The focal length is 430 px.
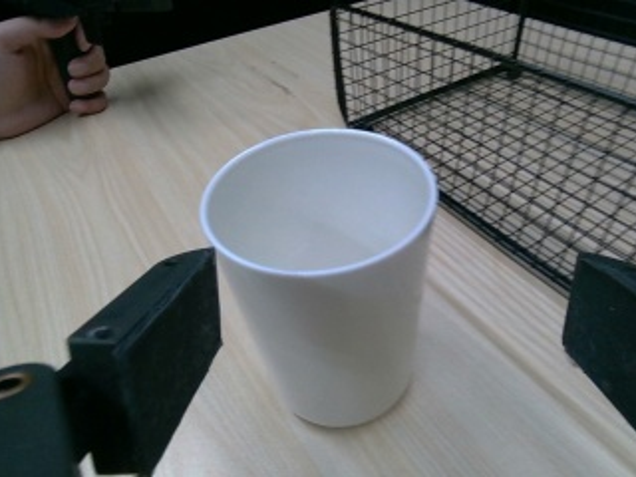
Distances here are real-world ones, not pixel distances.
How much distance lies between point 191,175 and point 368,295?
25.2 cm

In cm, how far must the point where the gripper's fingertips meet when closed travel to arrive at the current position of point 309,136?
6.8

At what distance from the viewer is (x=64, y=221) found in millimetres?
309

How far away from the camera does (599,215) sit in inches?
10.14

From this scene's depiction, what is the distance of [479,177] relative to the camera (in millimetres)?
296

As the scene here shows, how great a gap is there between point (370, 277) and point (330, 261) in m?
0.08

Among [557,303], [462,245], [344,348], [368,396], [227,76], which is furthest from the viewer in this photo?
[227,76]

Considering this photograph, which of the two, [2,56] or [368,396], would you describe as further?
[2,56]

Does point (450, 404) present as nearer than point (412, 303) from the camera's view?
No

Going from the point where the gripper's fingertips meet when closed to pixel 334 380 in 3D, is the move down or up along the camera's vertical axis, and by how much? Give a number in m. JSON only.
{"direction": "down", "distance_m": 0.043}

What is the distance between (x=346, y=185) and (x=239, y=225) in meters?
0.04

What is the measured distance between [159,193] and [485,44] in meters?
0.38

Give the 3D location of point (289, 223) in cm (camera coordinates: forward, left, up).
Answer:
(17.7, 1.1, 0.6)

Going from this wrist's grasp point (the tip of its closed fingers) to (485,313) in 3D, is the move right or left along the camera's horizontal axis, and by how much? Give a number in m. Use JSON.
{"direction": "right", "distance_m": 0.070}

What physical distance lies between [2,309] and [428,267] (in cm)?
24.2

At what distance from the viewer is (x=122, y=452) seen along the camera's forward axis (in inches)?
2.59

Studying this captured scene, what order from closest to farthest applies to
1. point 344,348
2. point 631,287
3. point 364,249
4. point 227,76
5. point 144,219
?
point 631,287, point 344,348, point 364,249, point 144,219, point 227,76

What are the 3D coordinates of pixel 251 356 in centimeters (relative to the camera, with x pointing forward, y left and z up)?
(21.4, 3.2, -5.8)

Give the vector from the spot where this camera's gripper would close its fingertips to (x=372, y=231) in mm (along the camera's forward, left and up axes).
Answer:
(66, -6, 9)

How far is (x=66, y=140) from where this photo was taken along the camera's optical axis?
0.40 metres

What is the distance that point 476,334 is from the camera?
0.685ft

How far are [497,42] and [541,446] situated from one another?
442mm

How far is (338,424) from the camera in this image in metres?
0.18

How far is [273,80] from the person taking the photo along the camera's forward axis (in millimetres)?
452

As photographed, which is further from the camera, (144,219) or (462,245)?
(144,219)

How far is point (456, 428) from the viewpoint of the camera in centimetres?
17.8

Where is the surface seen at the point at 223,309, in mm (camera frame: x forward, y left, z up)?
(238, 50, -38)
